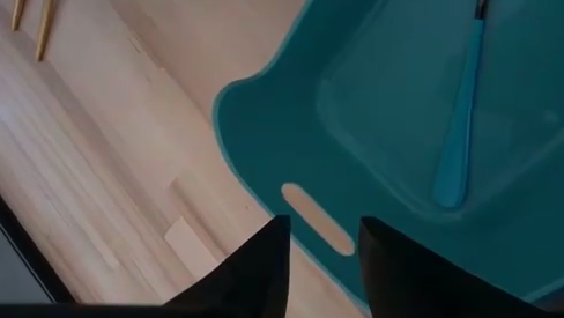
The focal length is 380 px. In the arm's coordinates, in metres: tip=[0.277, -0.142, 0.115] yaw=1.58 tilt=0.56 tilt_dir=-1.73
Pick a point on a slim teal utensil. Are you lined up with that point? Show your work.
Slim teal utensil: pixel (459, 134)
Going straight down, the gripper lands at: (430, 158)
Offset right in the image ≈ 0.014 m
Offset up in the image ≈ 0.015 m
Image right, in the arm's axes = (cos(yaw), sin(yaw)) = (cos(1.58), sin(1.58)) = (-0.009, 1.000)
Image up, in the arm's axes = (-sin(yaw), cos(yaw)) = (-1.000, -0.009)
Move = offset right * image right + offset up * image up = 0.014 * (-0.009, 1.000) + 0.015 * (-1.000, -0.009) = (-0.015, 0.014) m
Target = tip + move = (0.277, -0.142) + (-0.015, 0.014) = (0.262, -0.128) m
Distance to move = sqrt((-0.015)^2 + 0.014^2) = 0.021 m
Lined up (within 0.02 m)? 0.021 >= 0.02, so no
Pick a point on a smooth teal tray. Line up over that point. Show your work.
Smooth teal tray: pixel (271, 111)
Going straight down, the gripper lands at: (430, 158)
Offset right in the image ≈ -0.070 m
Offset up in the image ≈ 0.028 m
Image right, in the arm's axes = (cos(yaw), sin(yaw)) = (cos(1.58), sin(1.58)) = (-0.009, 1.000)
Image up, in the arm's axes = (-sin(yaw), cos(yaw)) = (-1.000, -0.009)
Move = offset right * image right + offset up * image up = -0.070 * (-0.009, 1.000) + 0.028 * (-1.000, -0.009) = (-0.027, -0.070) m
Target = tip + move = (0.277, -0.142) + (-0.027, -0.070) = (0.250, -0.212) m
Distance to move = sqrt((-0.027)^2 + (-0.070)^2) = 0.075 m
Lined up already (within 0.02 m)? 0.075 >= 0.02, so no
